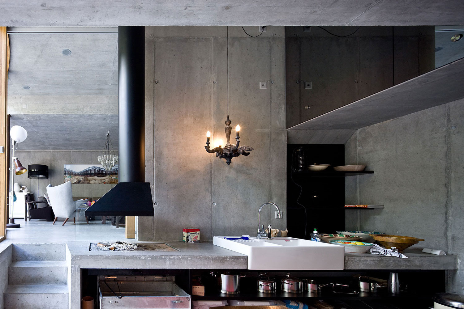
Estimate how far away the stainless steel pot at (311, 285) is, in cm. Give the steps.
Edge pixels: (304, 285), (320, 285)
Real size: about 16.8 cm
Apparent size = 320 - 304 = 16 px
Focal length: about 350 px
Depth = focal length * real size / apparent size = 350 * 16.8 / 16 = 367.5 cm
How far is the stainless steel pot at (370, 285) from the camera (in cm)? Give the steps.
Edge pixels: (357, 280), (387, 286)
Real size: about 31.4 cm
Apparent size = sqrt((387 - 357)^2 + (286 - 280)^2) = 31 px
Depth = focal length * real size / apparent size = 350 * 31.4 / 31 = 354.5 cm
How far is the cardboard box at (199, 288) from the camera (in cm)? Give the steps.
Edge pixels: (198, 280), (198, 295)
Real size: about 15.8 cm
Apparent size = 295 - 280 = 15 px
Depth = focal length * real size / apparent size = 350 * 15.8 / 15 = 368.7 cm
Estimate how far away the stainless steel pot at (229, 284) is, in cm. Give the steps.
Edge pixels: (210, 271), (244, 277)
Real size: about 34.1 cm
Apparent size = sqrt((244 - 210)^2 + (277 - 271)^2) = 35 px
Depth = focal length * real size / apparent size = 350 * 34.1 / 35 = 341.0 cm
